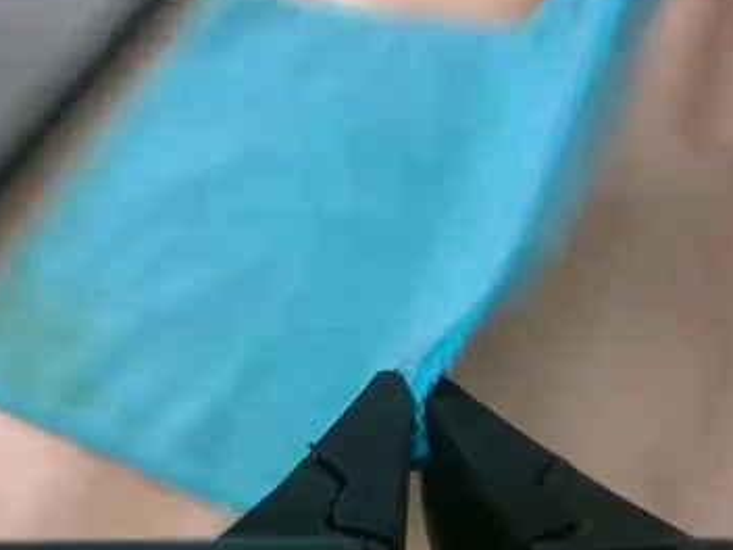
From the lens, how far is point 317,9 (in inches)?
17.33

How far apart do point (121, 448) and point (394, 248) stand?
0.509ft

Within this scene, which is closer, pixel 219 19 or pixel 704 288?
pixel 704 288

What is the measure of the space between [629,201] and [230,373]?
20.6 cm

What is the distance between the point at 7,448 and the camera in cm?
30.4

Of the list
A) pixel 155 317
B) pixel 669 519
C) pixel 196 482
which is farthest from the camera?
pixel 155 317

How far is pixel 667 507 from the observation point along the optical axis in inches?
9.97

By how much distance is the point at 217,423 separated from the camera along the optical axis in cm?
29.3

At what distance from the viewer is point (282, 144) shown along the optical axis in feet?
1.241

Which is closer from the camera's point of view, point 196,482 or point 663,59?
point 196,482

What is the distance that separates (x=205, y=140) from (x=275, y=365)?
0.156 m

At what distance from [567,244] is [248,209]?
0.162m

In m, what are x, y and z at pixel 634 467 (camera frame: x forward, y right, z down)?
(0.263, 0.104, 0.075)

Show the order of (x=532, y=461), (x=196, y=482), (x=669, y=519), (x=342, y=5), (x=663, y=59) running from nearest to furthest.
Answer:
(x=532, y=461), (x=669, y=519), (x=196, y=482), (x=663, y=59), (x=342, y=5)

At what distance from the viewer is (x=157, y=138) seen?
396 millimetres

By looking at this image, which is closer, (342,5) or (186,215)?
(186,215)

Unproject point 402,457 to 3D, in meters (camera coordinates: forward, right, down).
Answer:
(0.076, 0.004, 0.021)

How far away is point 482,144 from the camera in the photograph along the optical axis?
1.169 feet

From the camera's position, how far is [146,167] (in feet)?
1.260

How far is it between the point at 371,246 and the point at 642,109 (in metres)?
0.160

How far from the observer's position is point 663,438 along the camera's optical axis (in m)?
0.267

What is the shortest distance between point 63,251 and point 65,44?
6.414ft

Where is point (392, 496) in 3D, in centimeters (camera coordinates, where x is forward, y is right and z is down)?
(6.5, 0.2, 2.2)
